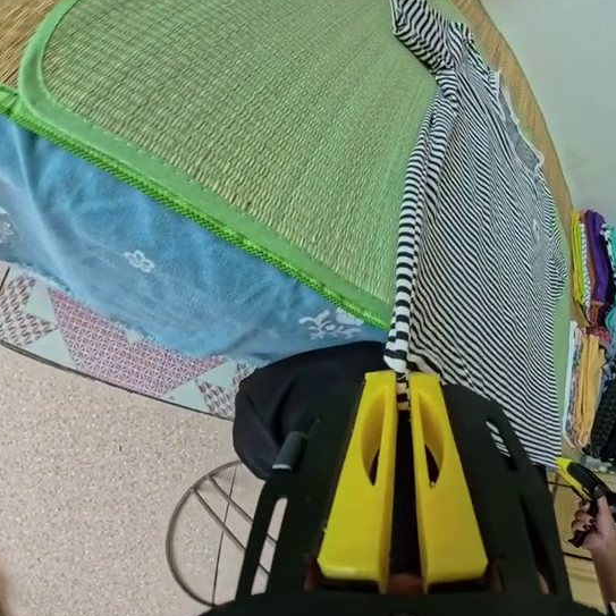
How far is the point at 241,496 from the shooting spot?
0.59 meters

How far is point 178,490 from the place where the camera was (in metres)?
0.53

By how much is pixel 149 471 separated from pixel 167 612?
0.31 metres

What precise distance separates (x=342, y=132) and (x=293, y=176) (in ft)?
0.22

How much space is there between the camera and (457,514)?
5.6 centimetres

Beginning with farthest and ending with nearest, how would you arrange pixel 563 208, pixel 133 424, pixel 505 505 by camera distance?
pixel 563 208 > pixel 133 424 > pixel 505 505

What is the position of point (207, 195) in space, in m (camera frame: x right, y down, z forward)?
(-0.052, -0.056, 0.158)

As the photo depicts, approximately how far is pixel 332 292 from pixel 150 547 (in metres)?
0.61

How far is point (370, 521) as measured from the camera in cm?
6.0

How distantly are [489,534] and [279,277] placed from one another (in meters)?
0.16

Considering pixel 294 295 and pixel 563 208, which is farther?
pixel 563 208

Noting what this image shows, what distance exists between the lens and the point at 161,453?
529 mm

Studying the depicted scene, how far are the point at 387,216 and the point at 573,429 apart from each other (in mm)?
779

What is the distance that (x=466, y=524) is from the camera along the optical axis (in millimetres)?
53

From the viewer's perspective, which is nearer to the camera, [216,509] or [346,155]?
[346,155]

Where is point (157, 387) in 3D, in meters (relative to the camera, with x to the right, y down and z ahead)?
(-0.277, 0.124, 0.546)

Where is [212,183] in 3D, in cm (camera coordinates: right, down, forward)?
(-5.0, -6.3, 16.0)

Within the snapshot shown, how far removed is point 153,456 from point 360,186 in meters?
0.55

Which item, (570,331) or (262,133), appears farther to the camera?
(570,331)

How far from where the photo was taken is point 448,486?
63mm

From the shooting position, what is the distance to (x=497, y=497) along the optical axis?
0.06 m

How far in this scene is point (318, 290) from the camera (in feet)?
0.62

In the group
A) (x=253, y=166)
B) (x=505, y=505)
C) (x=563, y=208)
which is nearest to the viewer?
(x=505, y=505)
